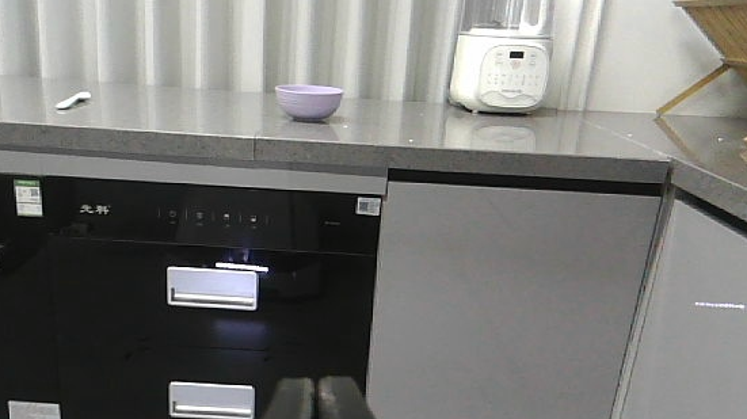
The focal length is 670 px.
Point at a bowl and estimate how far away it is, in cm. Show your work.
Position in the image: (313, 103)
Endpoints: (278, 100), (338, 105)
Span in the image = sqrt((338 - 278)^2 + (105 - 100)^2) = 60 px
Real span ≈ 11.5 cm
Distance from the camera = focal length * real span / span in the image = 670 * 11.5 / 60 = 128.4 cm
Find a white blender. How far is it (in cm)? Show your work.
Position in the image: (500, 69)
Endpoints: (460, 26), (551, 37)
Span in the image = sqrt((551 - 460)^2 + (37 - 26)^2) = 92 px
Real span ≈ 19.6 cm
Distance from the camera = focal length * real span / span in the image = 670 * 19.6 / 92 = 142.7 cm
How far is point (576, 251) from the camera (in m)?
1.188
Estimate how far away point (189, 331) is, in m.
1.233
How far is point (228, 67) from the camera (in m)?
1.690
